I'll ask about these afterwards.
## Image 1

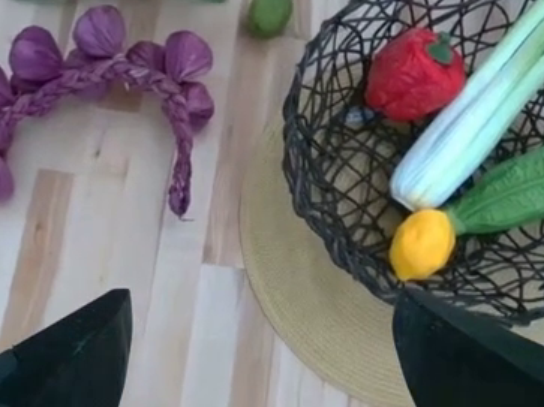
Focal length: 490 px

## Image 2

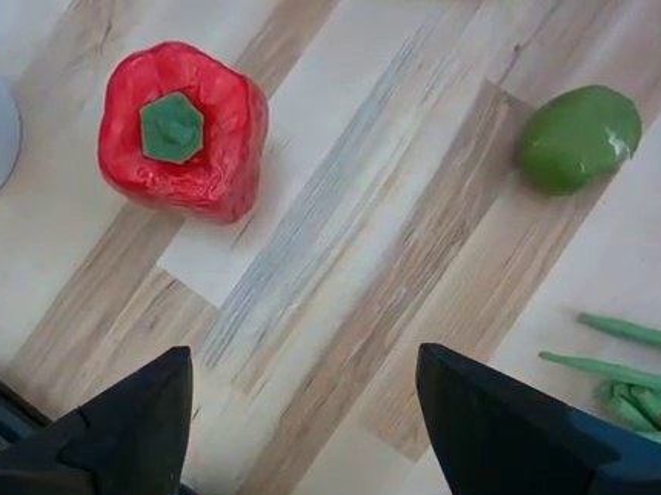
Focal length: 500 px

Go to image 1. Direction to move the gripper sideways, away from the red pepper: left.
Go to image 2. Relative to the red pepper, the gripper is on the right.
